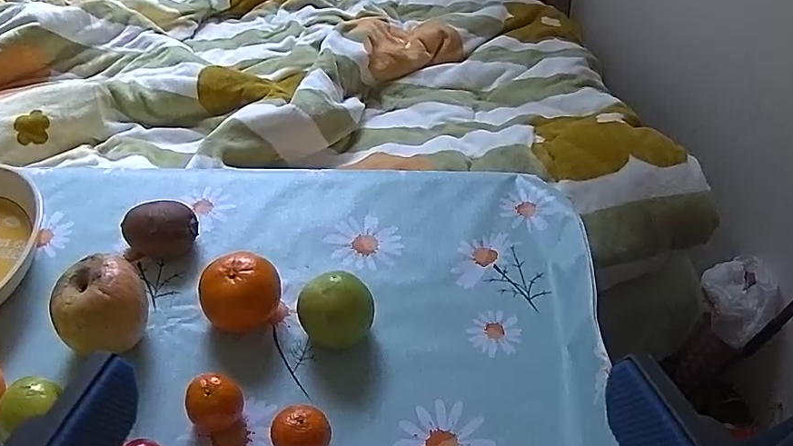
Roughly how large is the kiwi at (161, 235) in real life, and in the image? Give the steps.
Real size ≈ 5.2 cm
Edge pixels: (154, 201), (168, 264)
Apparent size = √((168 − 154)² + (264 − 201)²) = 65 px
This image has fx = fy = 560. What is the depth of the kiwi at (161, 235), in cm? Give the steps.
Depth = focal length × real size / apparent size = 560 × 5.2 / 65 = 44.8 cm
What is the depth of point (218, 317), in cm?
36.5
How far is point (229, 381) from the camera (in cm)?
32.7
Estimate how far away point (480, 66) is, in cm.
103.8
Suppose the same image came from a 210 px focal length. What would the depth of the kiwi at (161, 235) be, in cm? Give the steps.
Depth = focal length × real size / apparent size = 210 × 5.2 / 65 = 16.8 cm
